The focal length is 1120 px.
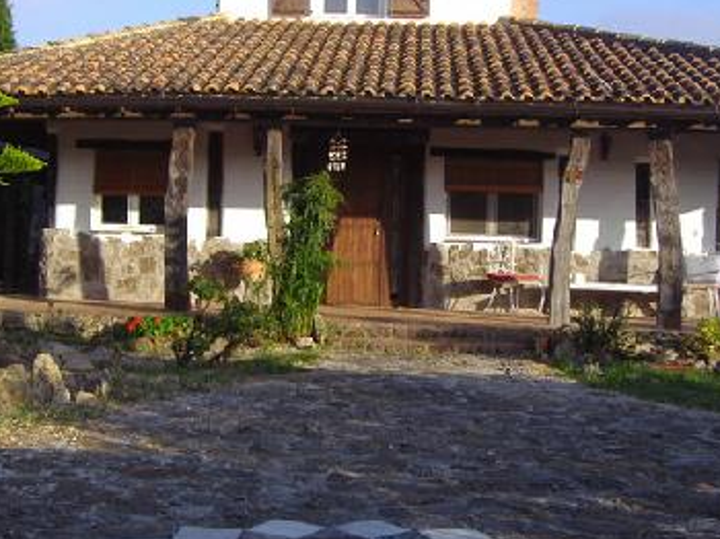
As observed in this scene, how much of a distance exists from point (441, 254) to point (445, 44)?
310 cm

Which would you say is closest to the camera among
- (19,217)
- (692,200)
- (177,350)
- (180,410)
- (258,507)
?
(258,507)

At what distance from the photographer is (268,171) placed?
13.2 m

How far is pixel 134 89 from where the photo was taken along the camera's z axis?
43.5 ft

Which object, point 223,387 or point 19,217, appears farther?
point 19,217

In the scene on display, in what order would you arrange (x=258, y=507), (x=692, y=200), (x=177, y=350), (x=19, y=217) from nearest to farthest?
(x=258, y=507)
(x=177, y=350)
(x=692, y=200)
(x=19, y=217)

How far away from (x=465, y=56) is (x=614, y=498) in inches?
386

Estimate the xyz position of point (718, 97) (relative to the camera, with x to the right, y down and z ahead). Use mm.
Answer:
(4101, -1964, 12953)

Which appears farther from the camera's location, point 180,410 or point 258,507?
point 180,410

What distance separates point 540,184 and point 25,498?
10534 millimetres

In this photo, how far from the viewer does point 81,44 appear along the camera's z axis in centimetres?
1588

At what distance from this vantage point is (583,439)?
25.8ft

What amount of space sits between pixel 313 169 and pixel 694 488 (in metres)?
9.77

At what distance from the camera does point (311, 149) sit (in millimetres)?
15500

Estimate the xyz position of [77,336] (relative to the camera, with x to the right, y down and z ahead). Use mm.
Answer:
(-3181, 752, 12583)

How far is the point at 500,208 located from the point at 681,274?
10.7 ft

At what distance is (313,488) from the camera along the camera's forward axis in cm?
627

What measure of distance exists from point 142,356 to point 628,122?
6.15 metres

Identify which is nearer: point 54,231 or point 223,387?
point 223,387

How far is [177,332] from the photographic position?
11789mm

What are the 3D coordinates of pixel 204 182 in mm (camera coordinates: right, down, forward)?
(-2112, -1188, 15250)

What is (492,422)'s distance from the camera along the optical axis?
330 inches

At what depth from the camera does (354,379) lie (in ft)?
33.5
